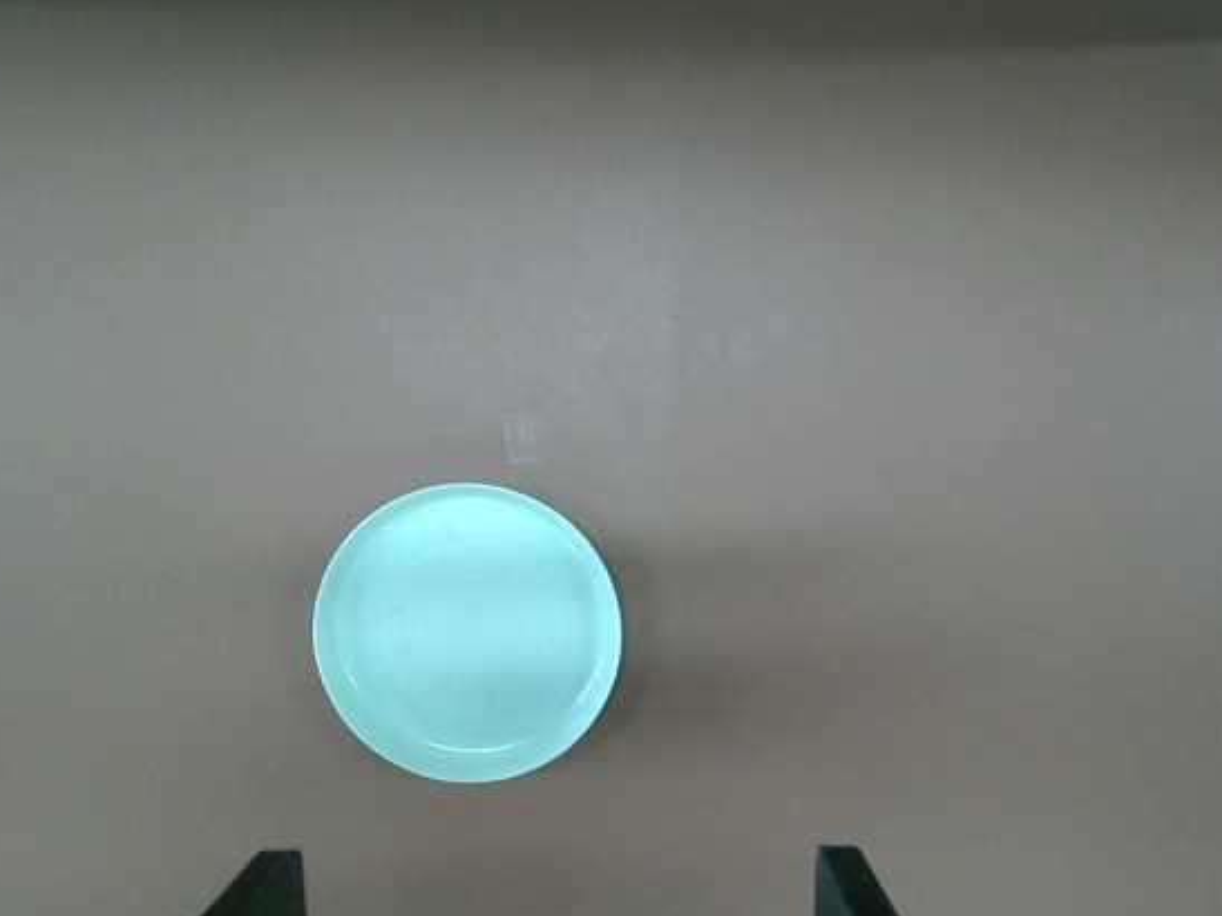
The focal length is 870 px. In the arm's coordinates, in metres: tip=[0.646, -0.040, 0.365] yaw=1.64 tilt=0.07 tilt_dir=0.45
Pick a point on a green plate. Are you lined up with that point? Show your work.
Green plate: pixel (465, 606)
Going straight down, the gripper lands at: (581, 551)
Offset right in the image ~ -0.072 m
Offset up in the image ~ -0.035 m
Image right, in the arm's axes = (cos(yaw), sin(yaw)) = (cos(1.64), sin(1.64)) = (-0.069, 0.998)
Image up, in the arm's axes = (-sin(yaw), cos(yaw)) = (-0.998, -0.069)
Move = offset right * image right + offset up * image up = -0.072 * (-0.069, 0.998) + (-0.035) * (-0.998, -0.069) = (0.040, -0.069) m
Goal = tip + move = (0.646, -0.040) + (0.040, -0.069) = (0.686, -0.109) m
Distance to move = sqrt(0.040**2 + (-0.069)**2) = 0.080 m
Lined up (within 0.02 m)? 0.080 >= 0.02, so no
